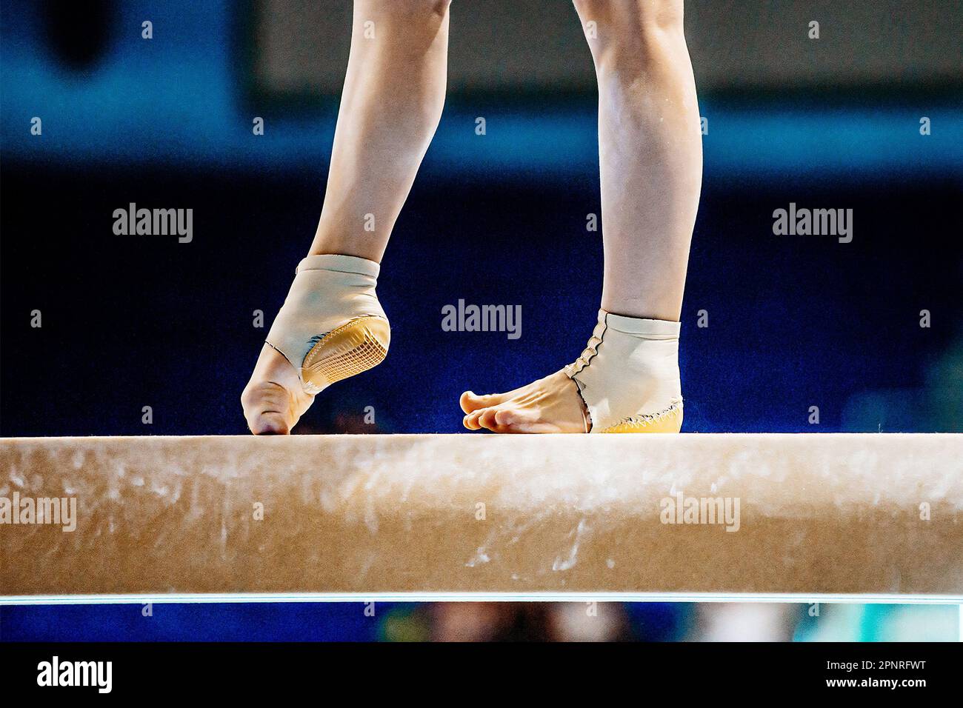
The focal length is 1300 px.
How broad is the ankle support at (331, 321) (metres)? 0.12
